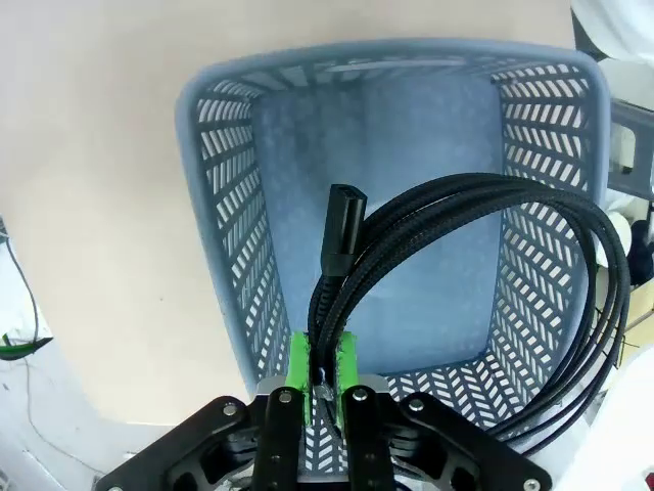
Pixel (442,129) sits 272mm from the camera.
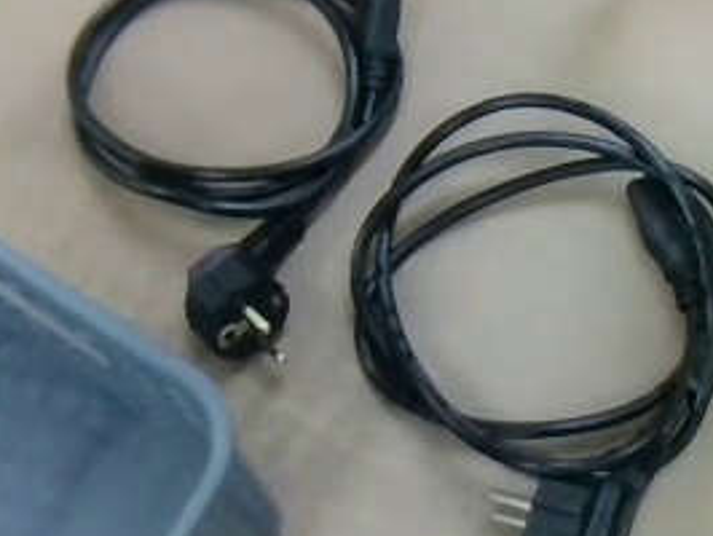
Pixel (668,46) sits 433mm from the camera.
